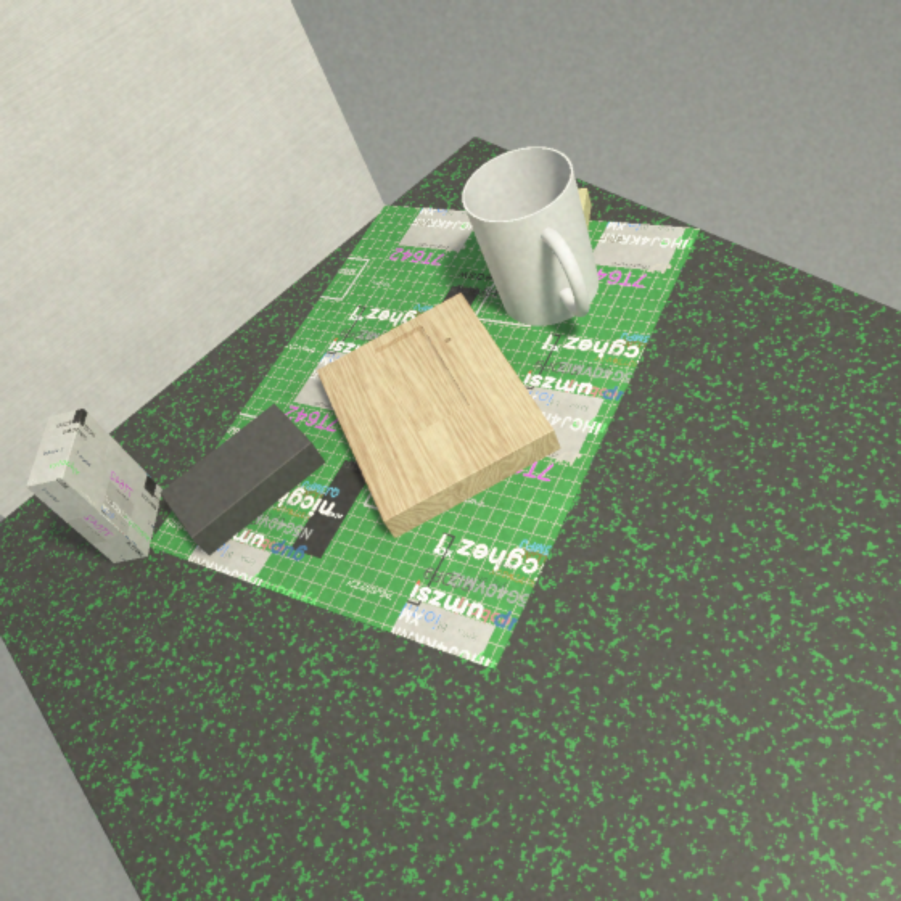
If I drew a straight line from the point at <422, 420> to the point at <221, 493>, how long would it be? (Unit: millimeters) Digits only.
147
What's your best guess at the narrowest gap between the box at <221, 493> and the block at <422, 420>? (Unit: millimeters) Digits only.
23
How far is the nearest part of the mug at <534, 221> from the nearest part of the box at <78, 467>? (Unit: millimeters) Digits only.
289
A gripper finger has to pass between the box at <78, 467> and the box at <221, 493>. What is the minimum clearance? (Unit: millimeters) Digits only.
18
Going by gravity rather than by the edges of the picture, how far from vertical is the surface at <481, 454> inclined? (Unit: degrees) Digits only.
90
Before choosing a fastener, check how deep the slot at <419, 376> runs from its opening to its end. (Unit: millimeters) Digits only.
4
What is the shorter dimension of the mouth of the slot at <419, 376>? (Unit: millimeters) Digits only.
40
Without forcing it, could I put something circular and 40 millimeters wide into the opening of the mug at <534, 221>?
yep
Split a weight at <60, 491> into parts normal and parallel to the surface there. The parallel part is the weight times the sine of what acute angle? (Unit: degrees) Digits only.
90
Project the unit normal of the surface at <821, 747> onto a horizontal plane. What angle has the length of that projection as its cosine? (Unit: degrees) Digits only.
90
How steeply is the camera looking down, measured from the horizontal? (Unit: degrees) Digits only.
48
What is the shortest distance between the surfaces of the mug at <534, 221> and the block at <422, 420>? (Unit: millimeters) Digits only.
23
